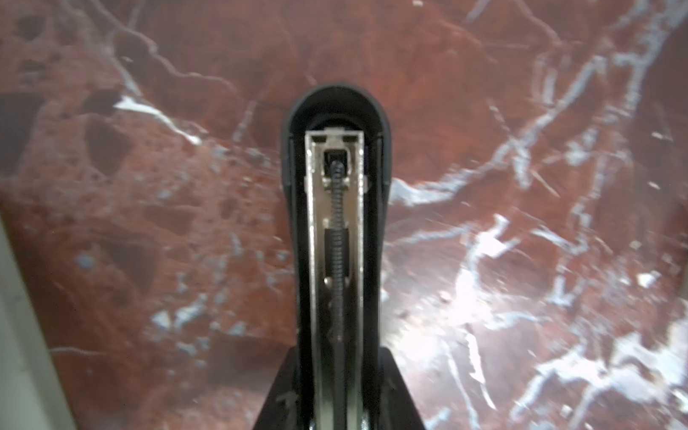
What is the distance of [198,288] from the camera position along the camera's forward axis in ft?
0.330

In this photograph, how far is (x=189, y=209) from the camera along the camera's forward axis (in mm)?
97

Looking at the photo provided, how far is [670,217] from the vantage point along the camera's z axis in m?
0.119

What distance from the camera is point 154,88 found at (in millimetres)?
91

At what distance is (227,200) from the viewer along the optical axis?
3.85 inches

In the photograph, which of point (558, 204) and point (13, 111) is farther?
point (558, 204)

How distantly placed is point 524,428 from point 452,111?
0.125 meters

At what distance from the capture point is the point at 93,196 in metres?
0.093

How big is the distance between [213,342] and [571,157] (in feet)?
0.489

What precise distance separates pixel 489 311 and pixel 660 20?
12.4cm

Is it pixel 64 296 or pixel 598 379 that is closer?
pixel 64 296

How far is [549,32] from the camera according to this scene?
10.3 centimetres

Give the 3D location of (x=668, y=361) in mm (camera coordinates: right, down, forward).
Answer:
(140, 59, 127)

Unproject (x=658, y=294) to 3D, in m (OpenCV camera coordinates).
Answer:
(0.133, 0.031, 0.122)

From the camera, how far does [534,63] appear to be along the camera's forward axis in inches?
4.10

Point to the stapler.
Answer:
(335, 222)

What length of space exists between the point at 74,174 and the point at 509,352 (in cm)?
16.9

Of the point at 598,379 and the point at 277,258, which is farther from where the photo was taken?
the point at 598,379
